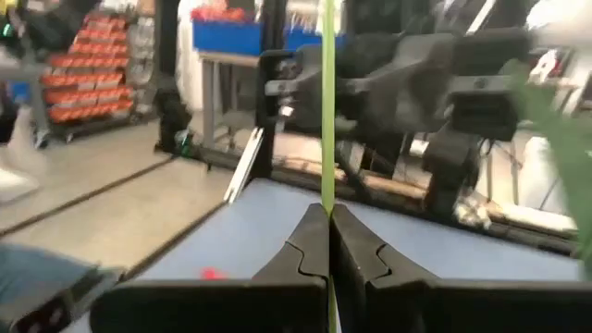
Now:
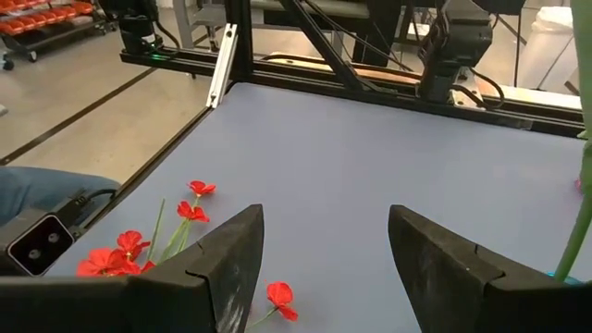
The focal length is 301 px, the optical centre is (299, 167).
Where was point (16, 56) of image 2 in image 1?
[53, 137]
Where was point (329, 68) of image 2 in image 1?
[342, 174]
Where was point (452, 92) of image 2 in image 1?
[457, 205]
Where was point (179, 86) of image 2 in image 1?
[194, 175]
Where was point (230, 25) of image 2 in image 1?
[257, 129]
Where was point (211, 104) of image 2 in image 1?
[229, 196]
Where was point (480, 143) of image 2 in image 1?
[490, 257]
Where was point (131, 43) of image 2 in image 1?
[166, 136]
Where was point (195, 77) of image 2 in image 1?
[210, 168]
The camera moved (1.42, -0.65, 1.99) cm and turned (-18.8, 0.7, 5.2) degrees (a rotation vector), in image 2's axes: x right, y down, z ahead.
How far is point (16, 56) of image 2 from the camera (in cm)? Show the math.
Same point in image 1: (53, 137)
Lens distortion: small
Corrected for the turn = (53, 137) rotated by (18.8, -0.7, -5.2) degrees = (20, 55)
Disparity in x = 20 - 16 = 4 px, too small to triangulate
Estimated depth ≈ 255.5 cm
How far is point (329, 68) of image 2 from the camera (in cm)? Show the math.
Same point in image 1: (342, 174)
Lens distortion: small
Corrected for the turn = (342, 174) rotated by (18.8, -0.7, -5.2) degrees = (336, 68)
Disparity in x = 336 - 329 = 7 px, too small to triangulate
Estimated depth ≈ 61.1 cm
